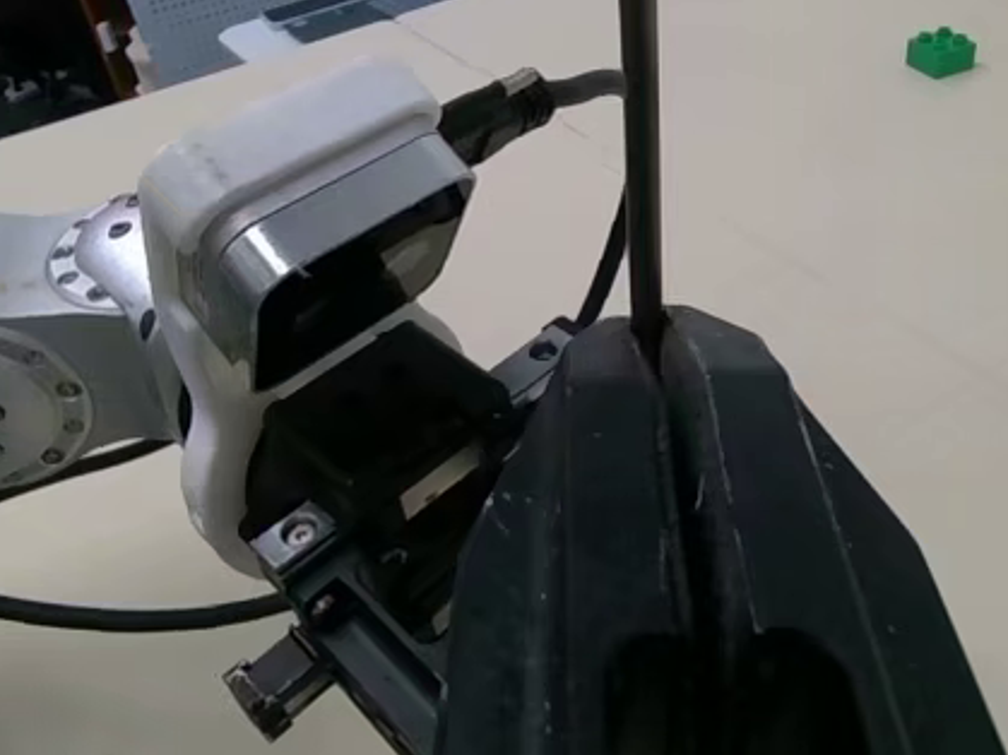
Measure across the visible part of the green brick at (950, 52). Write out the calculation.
Real size: about 4.0 cm
Edges: (908, 52), (975, 52)
Size in pixels = 975 - 908 = 67 px
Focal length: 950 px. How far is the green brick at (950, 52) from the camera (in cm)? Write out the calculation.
Depth = focal length * real size / size in pixels = 950 * 4.0 / 67 = 56.7 cm
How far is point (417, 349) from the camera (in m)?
0.182
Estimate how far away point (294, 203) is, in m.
0.136
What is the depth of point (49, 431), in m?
0.216
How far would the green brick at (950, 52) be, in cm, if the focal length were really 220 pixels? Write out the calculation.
Depth = focal length * real size / size in pixels = 220 * 4.0 / 67 = 13.1 cm
